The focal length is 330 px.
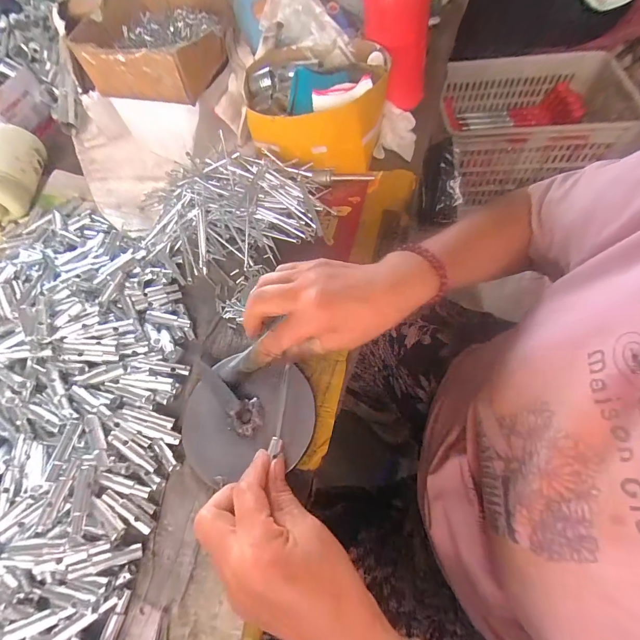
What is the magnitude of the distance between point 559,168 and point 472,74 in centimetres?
42.0

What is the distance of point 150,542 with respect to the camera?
290mm

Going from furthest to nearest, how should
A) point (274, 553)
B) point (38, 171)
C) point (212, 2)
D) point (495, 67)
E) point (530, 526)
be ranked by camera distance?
1. point (495, 67)
2. point (38, 171)
3. point (212, 2)
4. point (530, 526)
5. point (274, 553)

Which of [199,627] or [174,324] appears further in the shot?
[174,324]

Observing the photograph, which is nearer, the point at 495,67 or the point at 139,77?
the point at 139,77

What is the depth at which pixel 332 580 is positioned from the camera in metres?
0.228

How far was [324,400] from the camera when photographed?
32.2 centimetres

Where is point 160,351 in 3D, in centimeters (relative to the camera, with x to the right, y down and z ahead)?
(-17.1, 3.4, 35.7)

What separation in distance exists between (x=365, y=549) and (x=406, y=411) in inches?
8.13

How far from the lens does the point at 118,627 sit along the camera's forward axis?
10.31 inches

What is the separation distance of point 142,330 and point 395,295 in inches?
10.75

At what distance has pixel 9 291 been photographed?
35.3 centimetres

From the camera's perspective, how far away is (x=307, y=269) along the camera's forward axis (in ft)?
0.969

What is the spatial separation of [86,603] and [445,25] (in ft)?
3.018

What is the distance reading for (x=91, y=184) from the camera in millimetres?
516

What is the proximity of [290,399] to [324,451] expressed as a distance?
5.7 cm

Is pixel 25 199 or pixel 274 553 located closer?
pixel 274 553

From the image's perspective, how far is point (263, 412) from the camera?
31.6 cm

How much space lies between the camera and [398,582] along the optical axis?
14.33 inches

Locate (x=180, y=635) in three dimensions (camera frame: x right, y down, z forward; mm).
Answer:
(-105, 238, 252)

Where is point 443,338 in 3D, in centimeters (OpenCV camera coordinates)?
(18.2, 2.7, 49.4)

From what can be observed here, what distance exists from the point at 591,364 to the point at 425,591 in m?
0.303

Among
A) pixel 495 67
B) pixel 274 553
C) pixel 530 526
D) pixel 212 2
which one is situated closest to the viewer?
pixel 274 553
